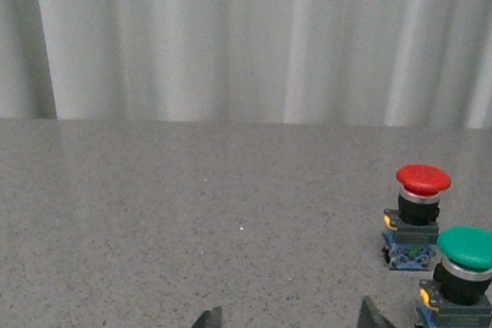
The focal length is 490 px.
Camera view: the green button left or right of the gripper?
right

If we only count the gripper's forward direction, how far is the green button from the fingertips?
~14.1 cm

